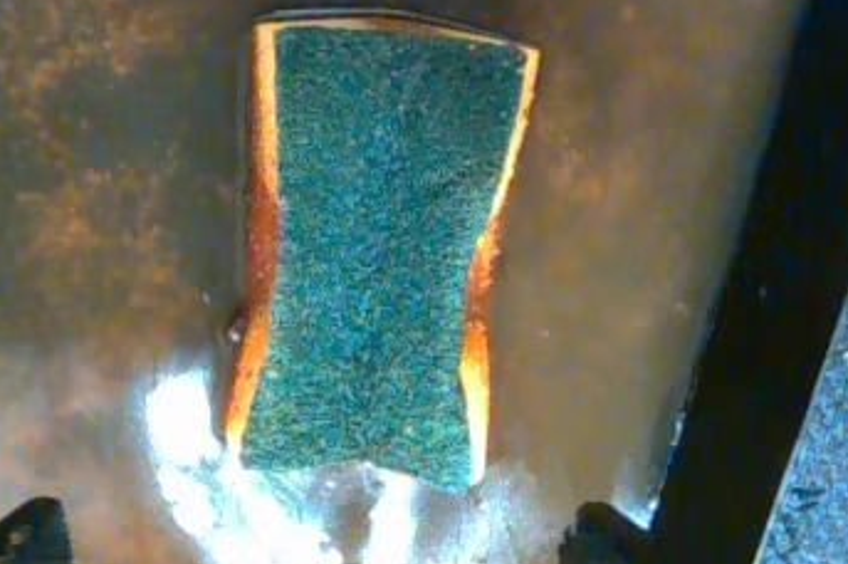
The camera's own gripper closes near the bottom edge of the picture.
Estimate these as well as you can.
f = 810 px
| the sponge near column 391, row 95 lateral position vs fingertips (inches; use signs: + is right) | +0.5 |
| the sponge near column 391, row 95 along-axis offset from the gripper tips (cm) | 6.9 |
